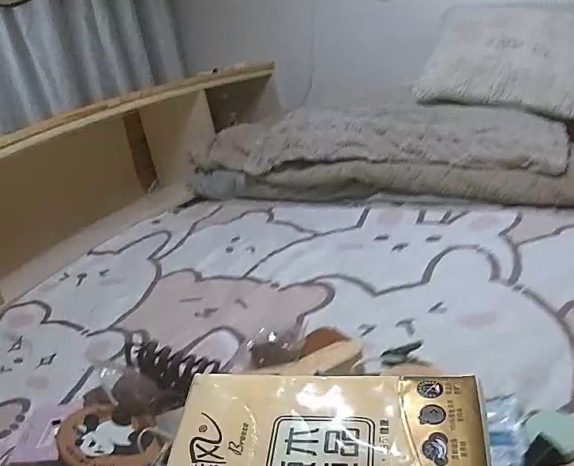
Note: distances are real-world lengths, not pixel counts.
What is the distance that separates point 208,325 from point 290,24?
1.112 meters

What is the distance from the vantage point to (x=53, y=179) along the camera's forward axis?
1125mm

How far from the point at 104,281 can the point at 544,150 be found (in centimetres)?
83.0

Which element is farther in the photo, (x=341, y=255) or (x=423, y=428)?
(x=341, y=255)

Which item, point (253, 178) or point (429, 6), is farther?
point (429, 6)

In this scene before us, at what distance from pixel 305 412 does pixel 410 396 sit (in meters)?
0.024

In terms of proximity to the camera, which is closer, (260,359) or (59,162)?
(260,359)

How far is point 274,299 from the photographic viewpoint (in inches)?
25.71

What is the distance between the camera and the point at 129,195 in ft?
4.439

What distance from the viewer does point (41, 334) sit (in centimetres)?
67.1

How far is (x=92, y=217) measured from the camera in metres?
1.239

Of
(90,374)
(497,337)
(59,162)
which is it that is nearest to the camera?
(497,337)

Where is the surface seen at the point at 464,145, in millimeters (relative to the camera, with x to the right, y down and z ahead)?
(332, -181, 888)

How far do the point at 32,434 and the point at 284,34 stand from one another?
1.337 m

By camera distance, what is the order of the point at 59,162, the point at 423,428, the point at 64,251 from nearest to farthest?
the point at 423,428 < the point at 64,251 < the point at 59,162

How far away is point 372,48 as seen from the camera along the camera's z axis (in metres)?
1.322

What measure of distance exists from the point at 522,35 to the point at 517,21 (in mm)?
60

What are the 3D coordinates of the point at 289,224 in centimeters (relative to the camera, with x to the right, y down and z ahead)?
(0.4, -1.7, 92.1)

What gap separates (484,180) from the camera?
84.7 cm

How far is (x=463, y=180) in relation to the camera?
2.850 ft

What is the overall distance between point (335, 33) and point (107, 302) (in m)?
1.022

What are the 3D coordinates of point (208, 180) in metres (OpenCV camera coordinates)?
(-0.189, -0.133, 1.182)

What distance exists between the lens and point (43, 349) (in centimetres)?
62.8
